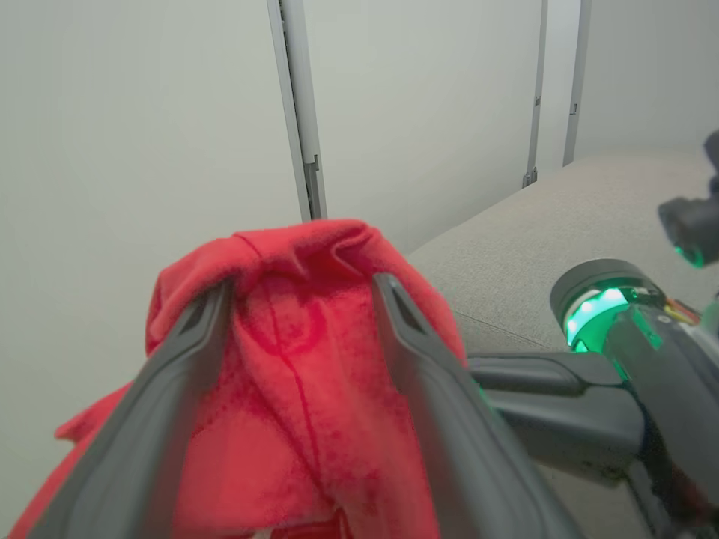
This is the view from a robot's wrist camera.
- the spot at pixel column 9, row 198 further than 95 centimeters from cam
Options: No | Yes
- No
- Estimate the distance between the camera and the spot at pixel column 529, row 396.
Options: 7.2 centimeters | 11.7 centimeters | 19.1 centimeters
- 11.7 centimeters
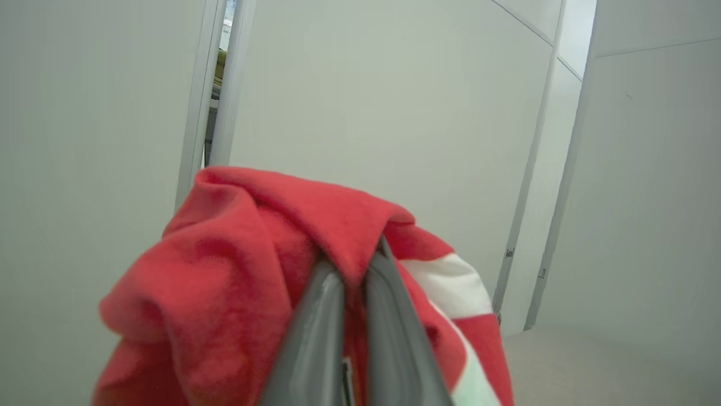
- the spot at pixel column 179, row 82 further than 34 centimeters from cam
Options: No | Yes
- Yes
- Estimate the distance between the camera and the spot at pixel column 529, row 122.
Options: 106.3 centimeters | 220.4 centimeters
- 106.3 centimeters
